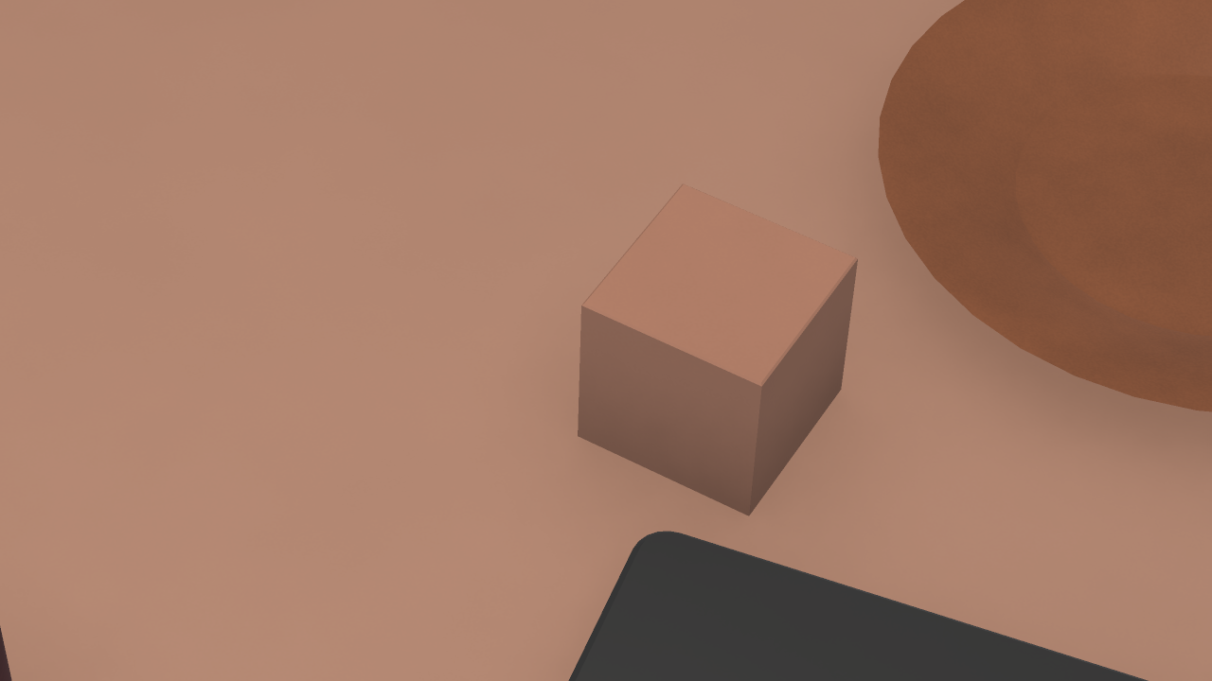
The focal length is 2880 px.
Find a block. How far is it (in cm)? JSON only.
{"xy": [714, 347], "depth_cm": 70.3}
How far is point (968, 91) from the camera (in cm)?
82.5
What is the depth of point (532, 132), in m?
0.826
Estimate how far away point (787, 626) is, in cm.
69.4
